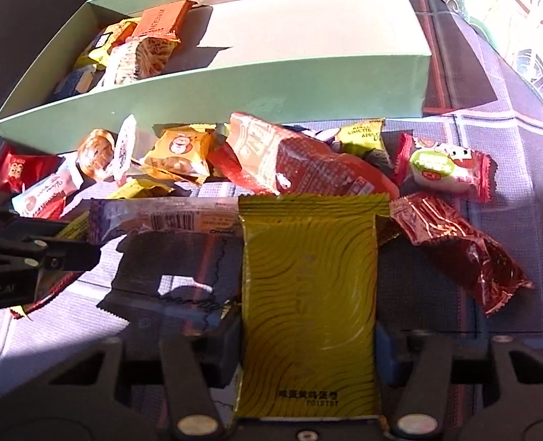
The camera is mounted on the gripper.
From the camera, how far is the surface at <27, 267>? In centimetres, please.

Maybe 13.6 cm.

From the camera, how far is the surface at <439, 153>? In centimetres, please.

Maybe 21.9 cm.

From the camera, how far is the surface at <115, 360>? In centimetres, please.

Maybe 7.8 cm.

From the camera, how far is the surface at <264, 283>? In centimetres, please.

Maybe 13.1 cm.

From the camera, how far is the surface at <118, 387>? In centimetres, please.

Maybe 7.1 cm.

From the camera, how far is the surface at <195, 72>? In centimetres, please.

Maybe 23.5 cm.

